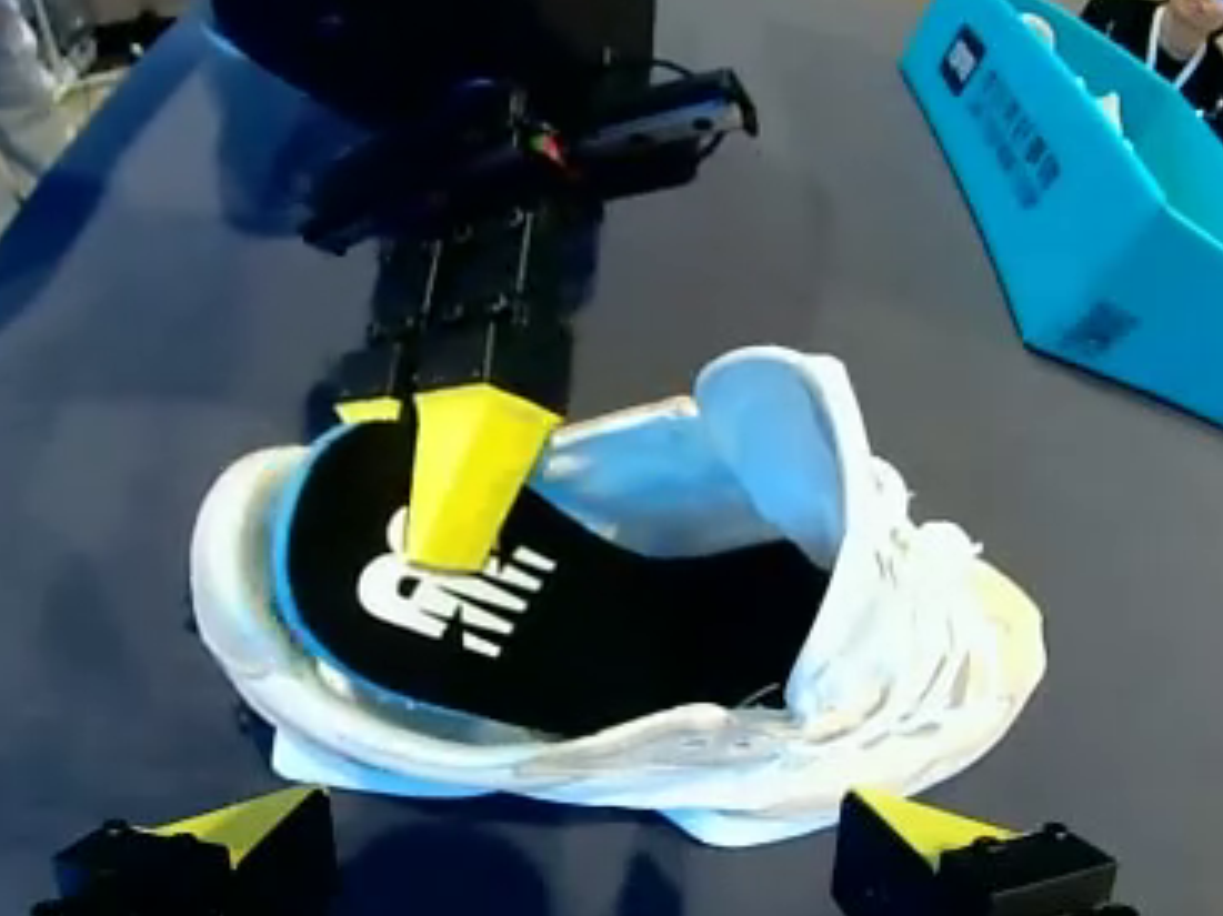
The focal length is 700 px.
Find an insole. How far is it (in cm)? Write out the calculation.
Position in the image: (578, 637)
Opposite edges: (504, 721), (568, 517)
Size in the image = sqrt((568 - 504)^2 + (721 - 517)^2) = 214 px
True size: about 5.1 cm
Distance = focal length * true size / size in the image = 700 * 5.1 / 214 = 16.7 cm
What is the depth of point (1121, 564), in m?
0.318
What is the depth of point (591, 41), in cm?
13.5
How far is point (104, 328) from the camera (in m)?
0.274
